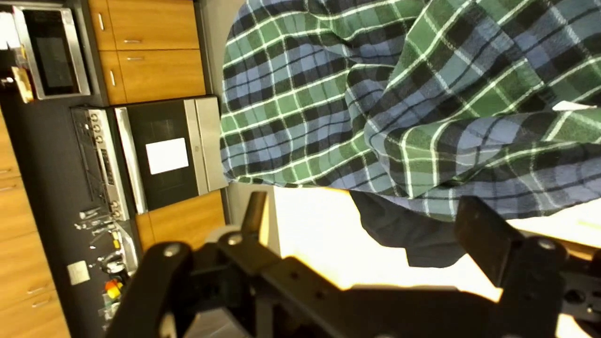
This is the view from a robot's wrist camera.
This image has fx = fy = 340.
Operator: How far from the spot at pixel (61, 32) is the spot at pixel (318, 39)? In mm, please. Return JSON.
Robot: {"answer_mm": 2509}
Operator: Would you say the spot at pixel (535, 292) or the spot at pixel (318, 39) is farther from the camera? Return JSON.
Robot: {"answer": "spot at pixel (318, 39)"}
Operator: Depth to the spot at pixel (517, 290), please. In mm, please. Return JSON.
Robot: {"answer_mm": 85}
Operator: So how far is the spot at pixel (536, 148) from the spot at pixel (558, 195)? In mm, please. Return JSON.
Robot: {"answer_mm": 51}
Operator: Say whether the spot at pixel (558, 195) is located less than 700 millimetres from the camera that shot this. Return JSON.
Robot: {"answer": true}
Operator: Estimate the camera's range to the spot at pixel (152, 64). In mm, please. Return JSON.
Robot: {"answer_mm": 2479}
Operator: For this image, determine the depth of the spot at pixel (61, 32). In mm, please. Return JSON.
Robot: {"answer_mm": 2250}
